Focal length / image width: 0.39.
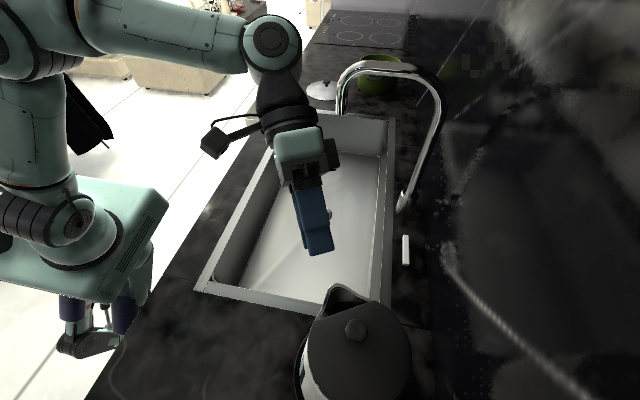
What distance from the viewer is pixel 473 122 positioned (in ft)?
1.497

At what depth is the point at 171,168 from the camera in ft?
6.617

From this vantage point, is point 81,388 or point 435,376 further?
point 81,388

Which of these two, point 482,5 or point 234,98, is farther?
point 234,98

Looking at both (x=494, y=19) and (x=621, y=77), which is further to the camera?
(x=494, y=19)

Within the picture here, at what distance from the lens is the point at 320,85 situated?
3.688 feet

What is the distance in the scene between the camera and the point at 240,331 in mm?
507

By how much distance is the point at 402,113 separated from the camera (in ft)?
3.317

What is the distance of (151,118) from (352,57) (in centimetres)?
208.5

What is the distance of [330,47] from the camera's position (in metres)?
1.451

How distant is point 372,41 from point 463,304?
5.025ft

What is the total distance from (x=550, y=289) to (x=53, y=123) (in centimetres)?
62.5

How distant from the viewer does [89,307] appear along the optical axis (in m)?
0.856

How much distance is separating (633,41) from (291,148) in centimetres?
27.6

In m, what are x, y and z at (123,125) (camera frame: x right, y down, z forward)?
(-1.804, -0.684, 2.397)

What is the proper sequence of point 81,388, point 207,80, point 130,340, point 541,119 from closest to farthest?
point 541,119 < point 130,340 < point 81,388 < point 207,80

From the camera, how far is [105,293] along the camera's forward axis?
0.613 metres

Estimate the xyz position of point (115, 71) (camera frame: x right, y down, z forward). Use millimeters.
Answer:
(-2215, -1392, 2828)

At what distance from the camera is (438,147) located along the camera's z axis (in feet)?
2.115

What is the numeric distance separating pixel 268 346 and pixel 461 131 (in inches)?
21.73

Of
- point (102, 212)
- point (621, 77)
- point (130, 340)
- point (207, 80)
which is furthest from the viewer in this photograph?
point (207, 80)

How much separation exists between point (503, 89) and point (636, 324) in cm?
31.9

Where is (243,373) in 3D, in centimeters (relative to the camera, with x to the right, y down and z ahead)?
(-13.5, 30.7, 46.2)
